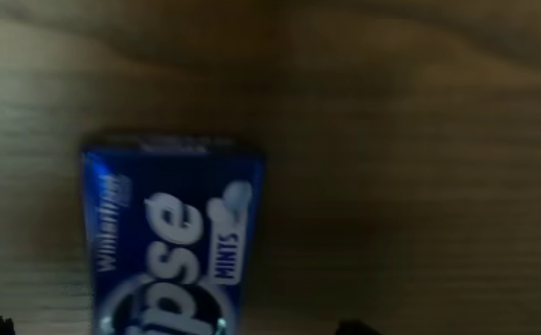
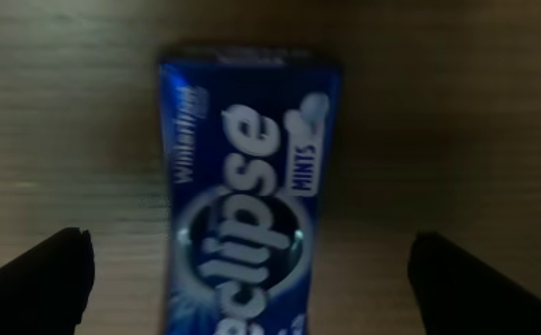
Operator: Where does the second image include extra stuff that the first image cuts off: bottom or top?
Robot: bottom
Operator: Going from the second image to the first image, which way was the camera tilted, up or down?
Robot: up
